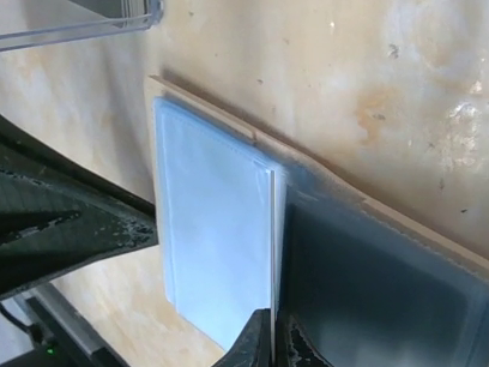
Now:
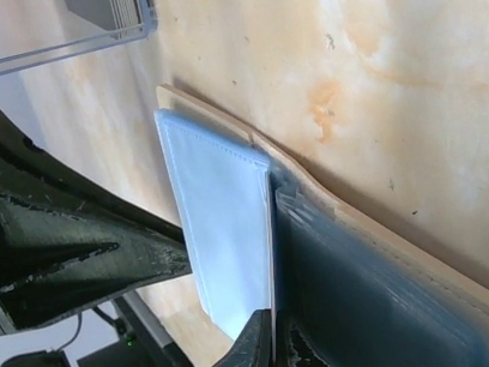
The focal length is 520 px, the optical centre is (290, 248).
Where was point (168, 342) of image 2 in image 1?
[97, 348]
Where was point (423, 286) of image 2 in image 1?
[465, 277]
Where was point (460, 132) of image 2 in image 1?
out of view
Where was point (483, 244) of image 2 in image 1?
out of view
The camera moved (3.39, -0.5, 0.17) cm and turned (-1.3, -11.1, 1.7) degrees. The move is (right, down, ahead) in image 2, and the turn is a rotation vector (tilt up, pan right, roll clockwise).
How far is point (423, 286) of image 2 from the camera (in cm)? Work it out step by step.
Same point in image 1: (465, 277)
Lens distortion: small
Without the rotation = (465, 277) rotated by (1.3, 11.1, -1.7) degrees = (587, 260)
Shift in x = 587 - 423 = 164 px
Pixels from centre = 587 - 290 = 297 px
Depth = (focal length × move right - pixels from centre × move ahead) / shift = (520 × 3.39 - 297 × 0.17) / 164 = (1762.8 - 50.49) / 164 = 1712.31 / 164 = 10.4 cm
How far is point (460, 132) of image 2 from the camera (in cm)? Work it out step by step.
Same point in image 1: out of view, so can't triangulate
Depth by eye ≈ 8.3 cm
